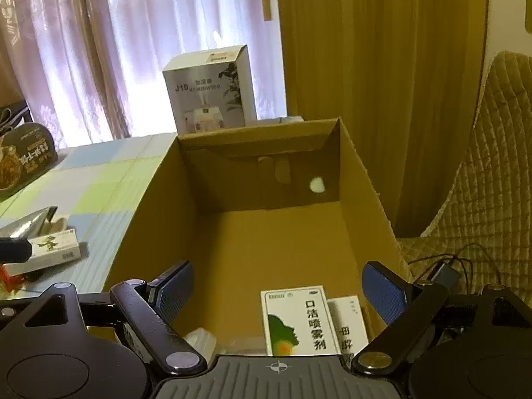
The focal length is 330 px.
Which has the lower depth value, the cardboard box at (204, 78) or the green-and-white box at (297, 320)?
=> the green-and-white box
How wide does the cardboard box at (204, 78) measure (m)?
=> around 0.149 metres
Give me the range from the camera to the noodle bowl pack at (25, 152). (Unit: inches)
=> around 23.0 inches
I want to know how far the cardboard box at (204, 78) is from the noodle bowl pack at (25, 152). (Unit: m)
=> around 0.471 metres
